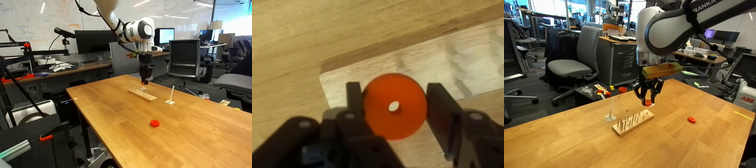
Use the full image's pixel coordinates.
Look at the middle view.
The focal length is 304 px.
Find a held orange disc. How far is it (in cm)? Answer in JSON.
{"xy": [410, 108], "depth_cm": 16.2}
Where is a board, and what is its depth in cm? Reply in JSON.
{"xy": [424, 60], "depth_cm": 24.4}
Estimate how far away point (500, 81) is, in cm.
24.0
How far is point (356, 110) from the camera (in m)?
0.13
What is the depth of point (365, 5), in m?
0.25
